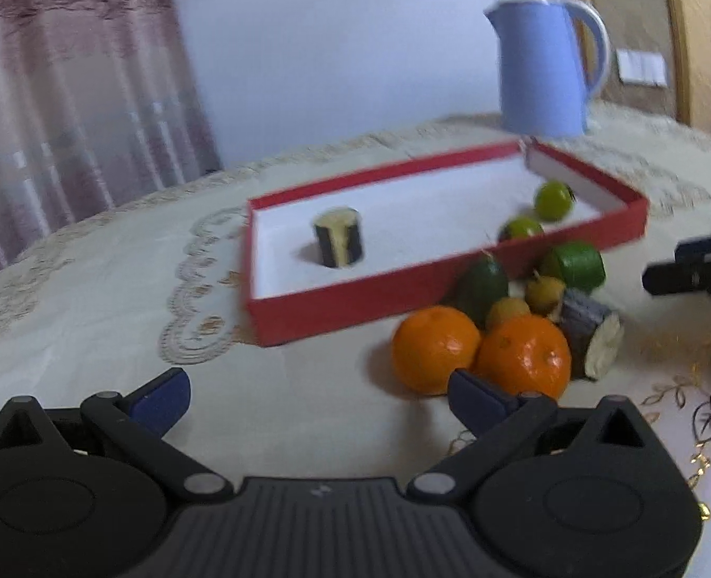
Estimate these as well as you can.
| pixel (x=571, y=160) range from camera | 13.3 inches. |
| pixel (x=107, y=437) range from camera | 2.8 inches. |
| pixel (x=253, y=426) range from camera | 7.2 inches. |
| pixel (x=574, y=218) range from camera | 12.0 inches. |
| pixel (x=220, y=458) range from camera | 6.6 inches. |
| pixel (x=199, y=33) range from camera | 40.9 inches. |
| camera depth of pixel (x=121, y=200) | 35.0 inches. |
